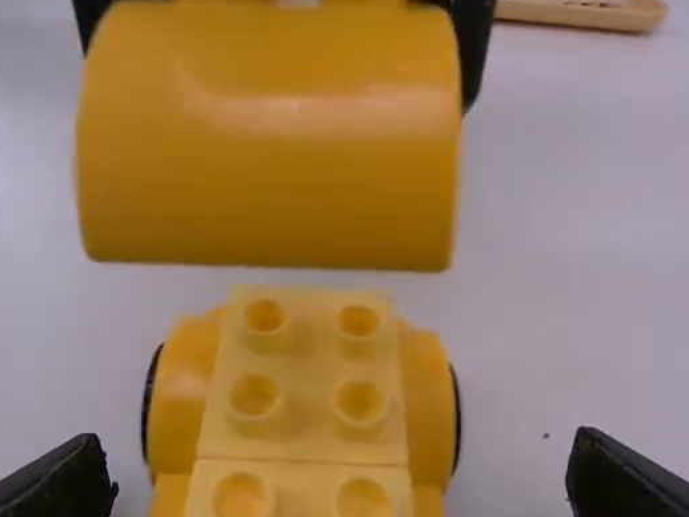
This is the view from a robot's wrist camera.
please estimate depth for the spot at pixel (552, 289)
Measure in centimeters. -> Estimated at 17 cm.
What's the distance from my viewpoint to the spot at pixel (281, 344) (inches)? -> The depth is 3 in.
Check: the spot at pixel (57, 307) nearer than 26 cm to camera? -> Yes
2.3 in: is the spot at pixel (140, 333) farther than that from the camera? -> Yes
